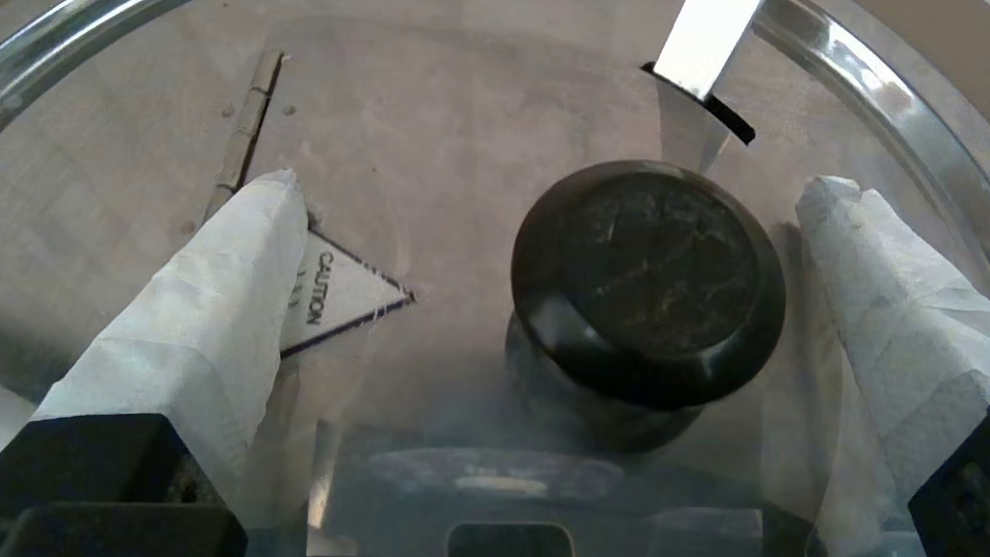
Query: check: width of the black knob seen at <649, 275> < 10 centimetres? Answer yes or no.
Result: yes
Query: Measure the straight-line distance from the stainless lid seen at <416, 107> to the caution sticker seen at <338, 298>. (in centimeters) Tell me briefly.
Result: Roughly 4.9 centimetres in a straight line.
